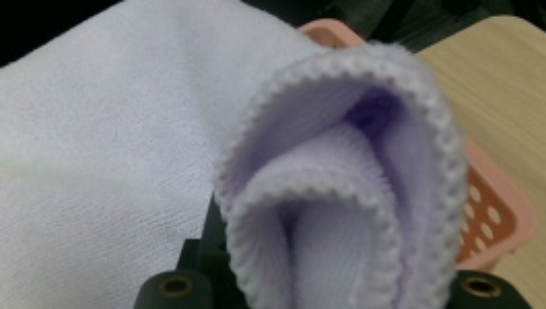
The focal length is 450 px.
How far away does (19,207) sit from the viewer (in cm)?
14.2

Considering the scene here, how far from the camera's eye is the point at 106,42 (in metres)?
0.19

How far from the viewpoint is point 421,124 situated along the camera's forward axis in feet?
0.21

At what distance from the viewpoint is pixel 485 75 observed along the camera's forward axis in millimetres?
383

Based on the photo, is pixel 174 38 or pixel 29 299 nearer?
pixel 29 299

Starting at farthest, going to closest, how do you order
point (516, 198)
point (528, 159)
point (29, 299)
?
point (528, 159) > point (516, 198) > point (29, 299)

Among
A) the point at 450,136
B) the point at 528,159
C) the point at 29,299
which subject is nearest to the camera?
the point at 450,136

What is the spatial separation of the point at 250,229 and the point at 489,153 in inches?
12.15

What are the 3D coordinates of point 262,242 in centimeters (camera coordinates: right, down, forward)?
(-0.2, 1.5, 7.4)

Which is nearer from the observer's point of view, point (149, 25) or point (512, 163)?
point (149, 25)

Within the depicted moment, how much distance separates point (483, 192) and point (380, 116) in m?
0.18

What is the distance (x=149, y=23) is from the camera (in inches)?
7.53

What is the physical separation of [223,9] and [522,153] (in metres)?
0.25

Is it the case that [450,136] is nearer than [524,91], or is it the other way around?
[450,136]

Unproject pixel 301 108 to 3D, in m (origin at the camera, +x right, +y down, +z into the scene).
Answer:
(0.004, -0.007, 0.068)

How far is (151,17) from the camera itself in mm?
193

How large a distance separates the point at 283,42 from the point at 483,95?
257 mm

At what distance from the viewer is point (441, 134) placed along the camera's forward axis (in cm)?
6.3

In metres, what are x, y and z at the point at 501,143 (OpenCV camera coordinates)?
(0.170, -0.008, 0.337)

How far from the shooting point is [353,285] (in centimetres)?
7.0

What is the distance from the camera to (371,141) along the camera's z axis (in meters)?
0.08

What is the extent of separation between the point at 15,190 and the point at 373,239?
13.0cm

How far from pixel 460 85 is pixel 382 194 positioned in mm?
351
